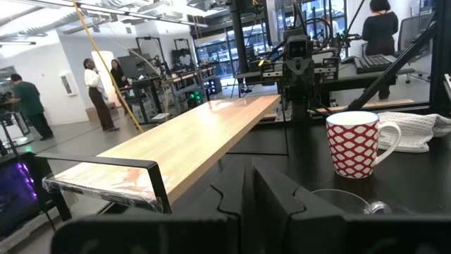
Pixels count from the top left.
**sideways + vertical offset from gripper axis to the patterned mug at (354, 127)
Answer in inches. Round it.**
8 in to the right; 3 in down.

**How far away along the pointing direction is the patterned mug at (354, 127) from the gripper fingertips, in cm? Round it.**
26 cm.

